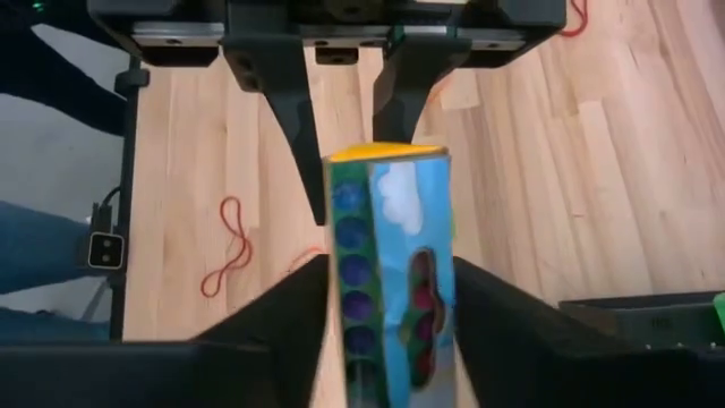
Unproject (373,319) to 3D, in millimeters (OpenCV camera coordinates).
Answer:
(3, 26, 86)

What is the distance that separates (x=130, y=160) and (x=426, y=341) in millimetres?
551

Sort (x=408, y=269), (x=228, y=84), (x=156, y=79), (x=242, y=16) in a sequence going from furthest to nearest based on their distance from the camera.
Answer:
1. (x=156, y=79)
2. (x=228, y=84)
3. (x=242, y=16)
4. (x=408, y=269)

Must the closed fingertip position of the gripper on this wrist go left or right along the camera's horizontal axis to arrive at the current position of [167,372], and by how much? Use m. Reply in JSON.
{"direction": "left", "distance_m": 0.029}

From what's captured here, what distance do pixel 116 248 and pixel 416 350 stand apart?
1.655 feet

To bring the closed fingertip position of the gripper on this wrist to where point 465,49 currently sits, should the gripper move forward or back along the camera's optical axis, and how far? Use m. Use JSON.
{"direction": "forward", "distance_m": 0.034}

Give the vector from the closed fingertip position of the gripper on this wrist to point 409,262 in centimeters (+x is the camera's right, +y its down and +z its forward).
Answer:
(0.1, -0.5, -2.3)

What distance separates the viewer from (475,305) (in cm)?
8.5

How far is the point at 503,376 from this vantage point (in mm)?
73

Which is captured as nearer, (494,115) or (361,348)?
(361,348)

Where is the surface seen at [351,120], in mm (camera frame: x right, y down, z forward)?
(-9, -103, 443)

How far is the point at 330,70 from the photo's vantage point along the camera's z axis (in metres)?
0.466

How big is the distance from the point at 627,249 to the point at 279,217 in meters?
0.363

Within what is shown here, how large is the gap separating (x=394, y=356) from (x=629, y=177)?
1.238 ft

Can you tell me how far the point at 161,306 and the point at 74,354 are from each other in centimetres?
48.7

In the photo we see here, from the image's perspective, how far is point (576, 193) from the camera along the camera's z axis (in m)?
0.365

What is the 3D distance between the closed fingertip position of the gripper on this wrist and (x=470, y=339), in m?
0.030

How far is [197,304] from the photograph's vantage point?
44.3 centimetres

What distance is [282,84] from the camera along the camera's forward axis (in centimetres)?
14.2

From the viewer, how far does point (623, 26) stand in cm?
38.7

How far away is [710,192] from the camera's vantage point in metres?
0.336

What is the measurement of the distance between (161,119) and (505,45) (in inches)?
19.50

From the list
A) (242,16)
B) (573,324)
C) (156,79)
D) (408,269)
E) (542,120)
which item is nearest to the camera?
(573,324)

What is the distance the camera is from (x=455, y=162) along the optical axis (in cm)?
40.1

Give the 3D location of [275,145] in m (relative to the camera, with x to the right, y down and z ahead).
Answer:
(-0.105, -0.076, 0.462)

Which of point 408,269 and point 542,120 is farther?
point 542,120

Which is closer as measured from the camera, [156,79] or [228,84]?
[228,84]
